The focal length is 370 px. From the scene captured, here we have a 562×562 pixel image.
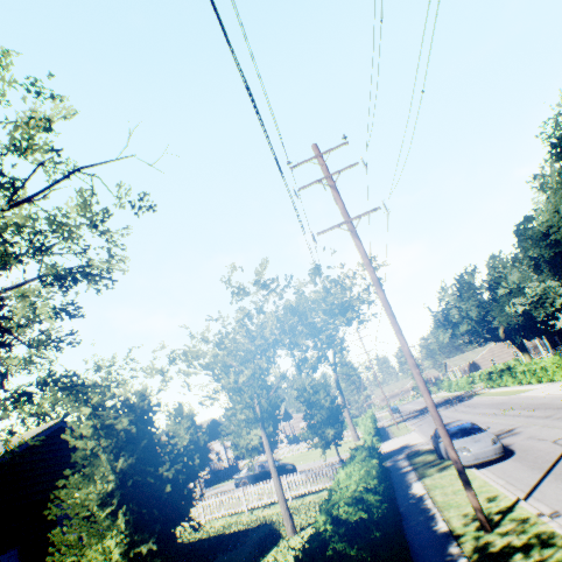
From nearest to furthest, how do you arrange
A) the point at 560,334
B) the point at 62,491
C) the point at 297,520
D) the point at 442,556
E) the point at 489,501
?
the point at 62,491
the point at 442,556
the point at 489,501
the point at 297,520
the point at 560,334

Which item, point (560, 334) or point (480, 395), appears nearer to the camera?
point (480, 395)

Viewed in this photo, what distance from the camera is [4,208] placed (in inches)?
156

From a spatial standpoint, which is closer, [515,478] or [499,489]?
[499,489]

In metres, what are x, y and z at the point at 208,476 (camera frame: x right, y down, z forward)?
(-7.20, 19.51, 35.56)

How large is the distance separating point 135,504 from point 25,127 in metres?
7.34

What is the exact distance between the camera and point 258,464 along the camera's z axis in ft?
92.3

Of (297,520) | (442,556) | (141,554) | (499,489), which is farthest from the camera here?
(297,520)

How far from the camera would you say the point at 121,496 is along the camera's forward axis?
7.63 m

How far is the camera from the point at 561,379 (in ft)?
101

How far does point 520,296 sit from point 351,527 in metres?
40.6

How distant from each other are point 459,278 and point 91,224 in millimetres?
46223

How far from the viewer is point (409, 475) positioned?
54.7ft

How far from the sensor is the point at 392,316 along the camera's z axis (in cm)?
1031

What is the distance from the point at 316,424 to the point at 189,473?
14.9 meters

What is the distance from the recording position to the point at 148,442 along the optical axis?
27.5 ft

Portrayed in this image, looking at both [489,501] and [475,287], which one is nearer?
[489,501]

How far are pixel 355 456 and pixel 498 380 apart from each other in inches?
1440

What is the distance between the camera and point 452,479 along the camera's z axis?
13468 millimetres

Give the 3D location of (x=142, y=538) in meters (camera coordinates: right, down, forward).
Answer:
(-2.91, 5.45, 7.47)

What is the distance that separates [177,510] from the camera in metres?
8.21

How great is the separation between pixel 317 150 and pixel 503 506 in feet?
38.5

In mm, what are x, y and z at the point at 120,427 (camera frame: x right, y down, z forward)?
(-3510, 3245, 8005)
